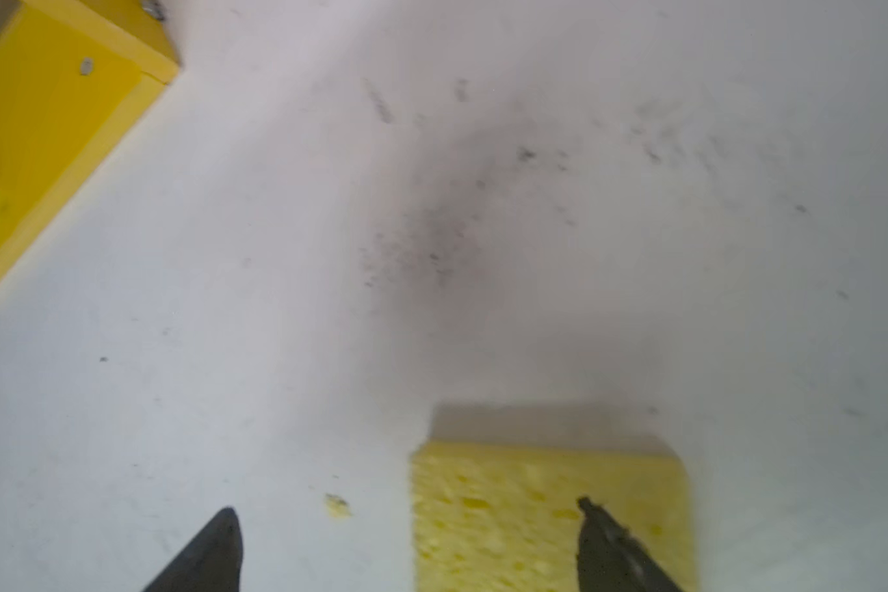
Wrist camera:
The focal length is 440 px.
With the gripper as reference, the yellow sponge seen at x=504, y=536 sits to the right.
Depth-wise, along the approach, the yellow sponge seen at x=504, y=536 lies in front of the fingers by 0.7 inches.
